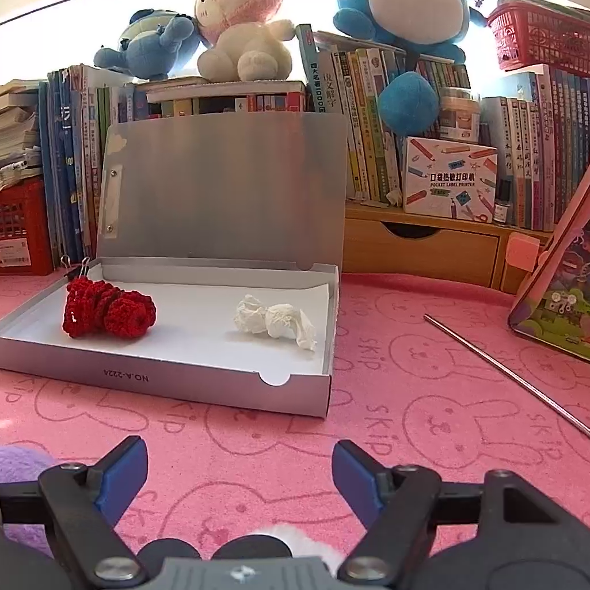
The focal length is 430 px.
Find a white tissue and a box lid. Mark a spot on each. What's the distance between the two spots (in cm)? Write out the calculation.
White tissue: at (282, 320), depth ≈ 37.0 cm
Box lid: at (208, 185), depth ≈ 50.1 cm
Difference in the image plane ≈ 18.9 cm
Depth difference = 50.1 − 37.0 = 13.1 cm
Straight-line distance = √(difference in the image plane² + depth difference²) = √(18.9² + 13.1²) = 23.0 cm
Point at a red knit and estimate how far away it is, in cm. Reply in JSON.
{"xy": [96, 307], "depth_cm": 37.8}
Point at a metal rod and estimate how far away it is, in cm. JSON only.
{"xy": [557, 408], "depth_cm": 27.9}
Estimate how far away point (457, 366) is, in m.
0.346
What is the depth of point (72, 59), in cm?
65.8
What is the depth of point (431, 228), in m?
0.483
